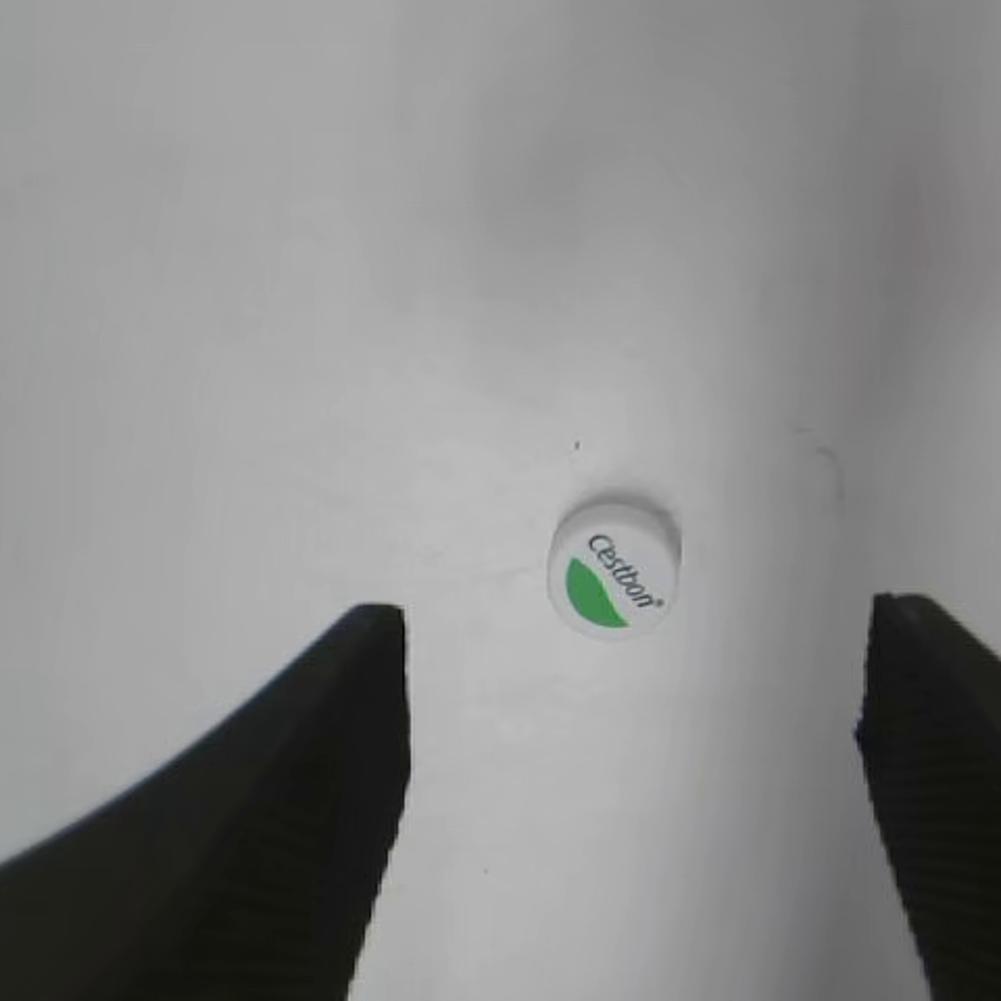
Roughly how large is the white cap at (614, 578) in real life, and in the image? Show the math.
Physical span ≈ 3.1 cm
Opposite edges: (614, 503), (614, 639)
Span in the image = 639 - 503 = 136 px
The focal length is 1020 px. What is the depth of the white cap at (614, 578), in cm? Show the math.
Depth = focal length · physical span / span in the image = 1020 · 3.1 / 136 = 23.2 cm
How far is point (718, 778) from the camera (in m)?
0.26
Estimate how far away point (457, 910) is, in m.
0.28
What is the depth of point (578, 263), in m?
0.22
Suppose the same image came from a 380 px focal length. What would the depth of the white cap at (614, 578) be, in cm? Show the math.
Depth = focal length · physical span / span in the image = 380 · 3.1 / 136 = 8.7 cm
